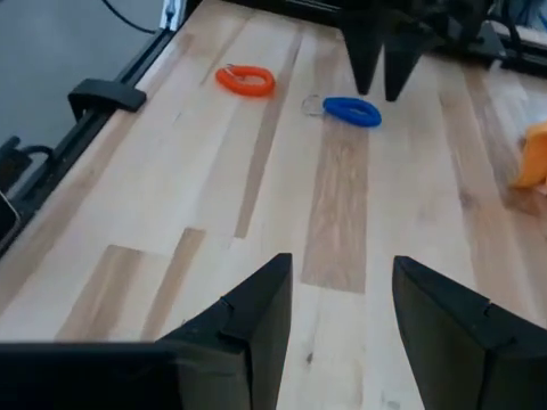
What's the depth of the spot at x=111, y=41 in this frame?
approx. 1960 mm
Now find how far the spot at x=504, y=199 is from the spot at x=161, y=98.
approx. 339 mm
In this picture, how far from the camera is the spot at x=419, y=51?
approx. 363 mm
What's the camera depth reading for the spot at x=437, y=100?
approx. 426 mm
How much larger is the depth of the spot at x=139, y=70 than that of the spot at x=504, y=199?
approx. 58 mm
